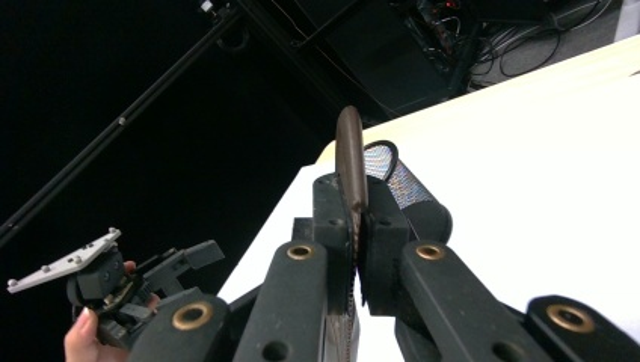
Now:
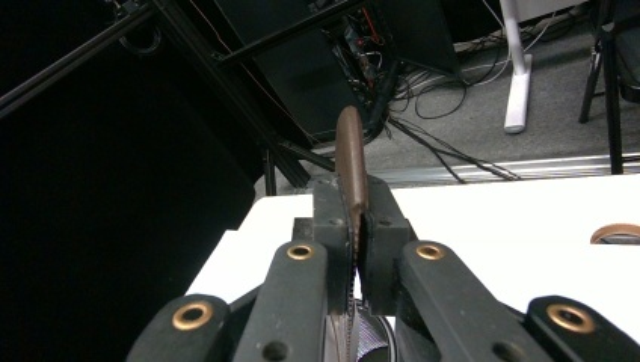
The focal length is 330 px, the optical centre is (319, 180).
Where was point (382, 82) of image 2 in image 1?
[462, 47]
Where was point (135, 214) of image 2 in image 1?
[237, 187]
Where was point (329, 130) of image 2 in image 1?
[409, 103]
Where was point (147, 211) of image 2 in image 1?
[246, 184]
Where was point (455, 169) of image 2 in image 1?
hidden
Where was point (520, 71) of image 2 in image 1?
[631, 0]
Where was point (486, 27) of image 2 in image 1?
out of view
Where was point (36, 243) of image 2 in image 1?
[169, 207]
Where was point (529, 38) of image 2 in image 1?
out of view
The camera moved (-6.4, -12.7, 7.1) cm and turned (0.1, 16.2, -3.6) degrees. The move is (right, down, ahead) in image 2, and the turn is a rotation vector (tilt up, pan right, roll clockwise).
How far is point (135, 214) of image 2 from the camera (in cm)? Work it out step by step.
Same point in image 1: (237, 187)
Lens distortion: small
With the camera's turn undone = (237, 187) rotated by (-0.1, -16.2, 3.6) degrees = (127, 179)
Disparity in y = 179 - 214 = -35 px
Pixels from centre = 179 - 180 = -1 px
Depth = (focal length * move down - pixels from centre * move ahead) / disparity = (330 * (-12.7) - (-1) * 7.1) / (-35) = (-4191 - (-7.1)) / (-35) = -4183.9 / (-35) = 119.5 cm
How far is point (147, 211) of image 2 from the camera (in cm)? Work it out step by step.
Same point in image 1: (246, 184)
Lens distortion: small
With the camera's turn undone = (246, 184) rotated by (-0.1, -16.2, 3.6) degrees = (138, 177)
Disparity in y = 177 - 211 = -34 px
Pixels from centre = 177 - 180 = -3 px
Depth = (focal length * move down - pixels from centre * move ahead) / disparity = (330 * (-12.7) - (-3) * 7.1) / (-34) = (-4191 - (-21.3)) / (-34) = -4169.7 / (-34) = 122.6 cm
